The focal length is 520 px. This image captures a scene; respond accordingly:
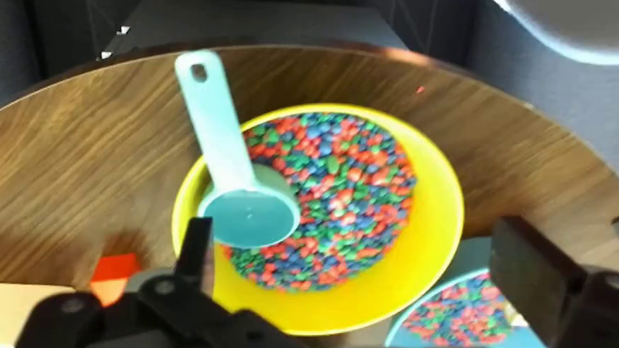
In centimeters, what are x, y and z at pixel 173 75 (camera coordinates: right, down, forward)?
(-8.6, -6.2, 32.0)

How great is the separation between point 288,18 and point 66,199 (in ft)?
2.919

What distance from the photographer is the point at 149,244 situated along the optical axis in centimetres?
39.1

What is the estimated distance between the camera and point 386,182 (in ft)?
1.101

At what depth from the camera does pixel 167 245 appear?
1.288ft

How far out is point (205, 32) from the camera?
101.8 cm

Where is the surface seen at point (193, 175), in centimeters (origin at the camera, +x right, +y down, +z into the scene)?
(-6.5, 0.1, 28.7)

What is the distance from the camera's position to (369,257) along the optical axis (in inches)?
14.41

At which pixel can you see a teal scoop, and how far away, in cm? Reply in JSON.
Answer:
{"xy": [219, 122], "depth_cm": 26.1}

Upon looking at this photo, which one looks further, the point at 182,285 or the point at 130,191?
the point at 130,191

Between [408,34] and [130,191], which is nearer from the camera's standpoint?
[130,191]

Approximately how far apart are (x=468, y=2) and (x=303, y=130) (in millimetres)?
1185

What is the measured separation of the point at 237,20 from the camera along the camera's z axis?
1113mm

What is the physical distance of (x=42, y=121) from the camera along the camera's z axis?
0.327 meters

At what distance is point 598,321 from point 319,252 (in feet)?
0.853

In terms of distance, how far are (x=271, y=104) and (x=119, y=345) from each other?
9.63 inches

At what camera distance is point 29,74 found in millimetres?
1183
